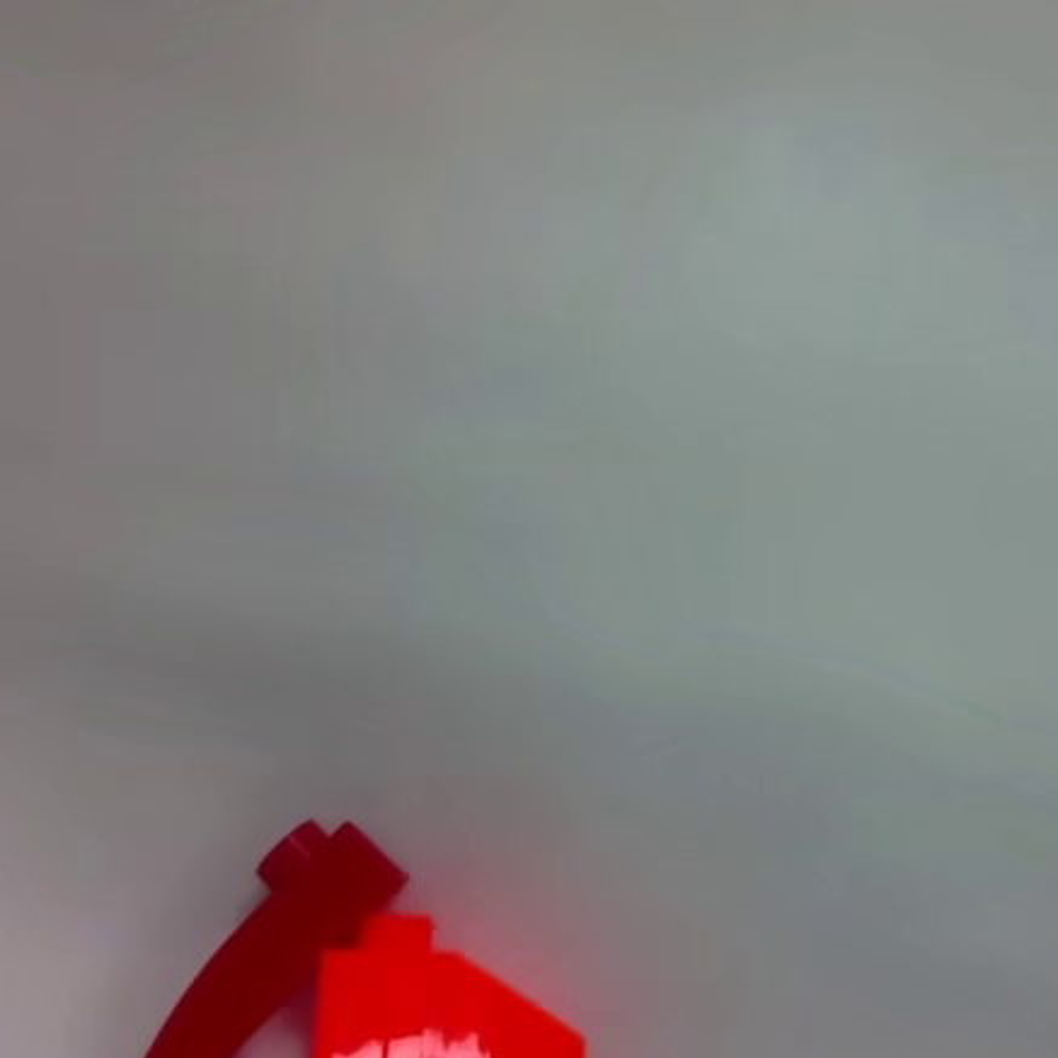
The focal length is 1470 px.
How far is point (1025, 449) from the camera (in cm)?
20.9
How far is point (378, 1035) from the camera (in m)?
0.17
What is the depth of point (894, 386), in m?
0.21
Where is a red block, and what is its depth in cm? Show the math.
Pixel: (424, 1039)
Edges: (319, 1017), (558, 1020)
Size in pixels = sqrt((558 - 319)^2 + (1020 - 1017)^2) = 239 px
Real size ≈ 2.7 cm
Depth = focal length * real size / size in pixels = 1470 * 2.7 / 239 = 16.6 cm
